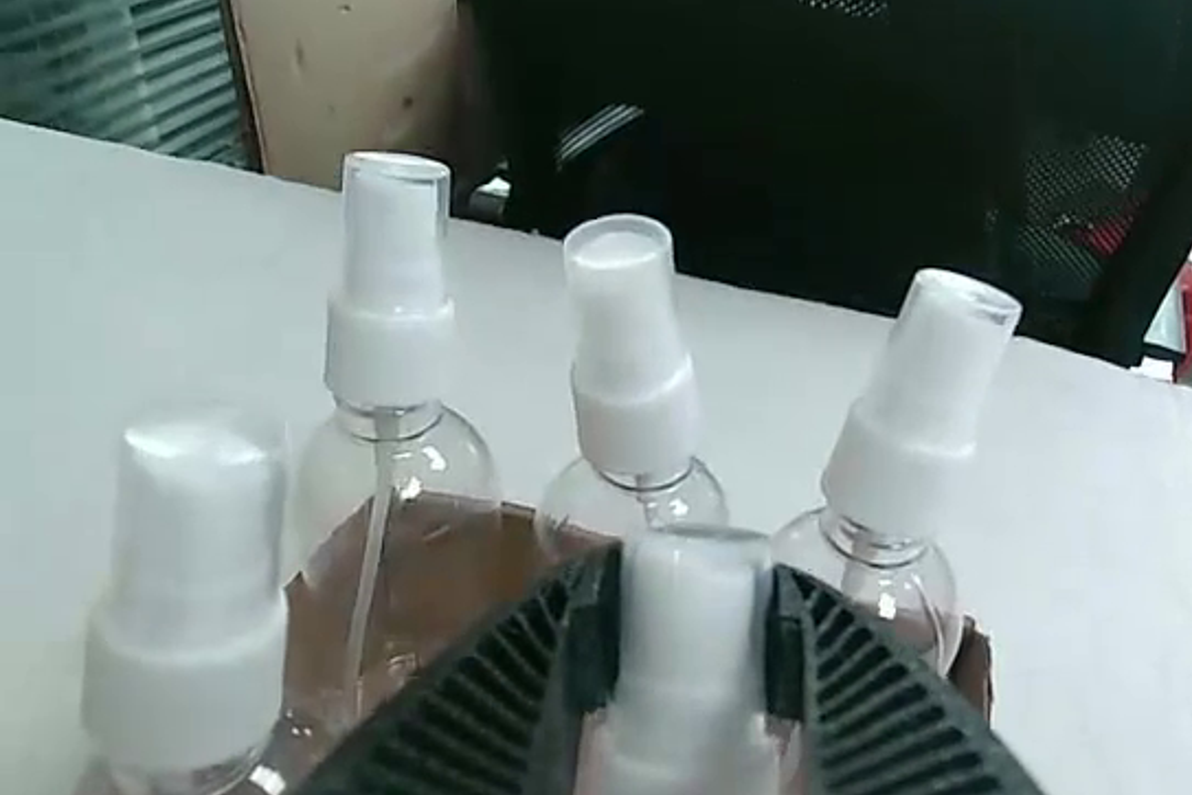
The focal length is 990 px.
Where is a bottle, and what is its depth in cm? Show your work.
Pixel: (398, 497)
Edges: (309, 442), (486, 445)
Size in the image = sqrt((486 - 309)^2 + (445 - 442)^2) = 177 px
True size: about 3.3 cm
Depth = focal length * true size / size in the image = 990 * 3.3 / 177 = 18.5 cm
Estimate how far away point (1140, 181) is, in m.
0.516
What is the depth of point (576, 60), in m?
0.583
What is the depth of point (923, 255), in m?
0.588
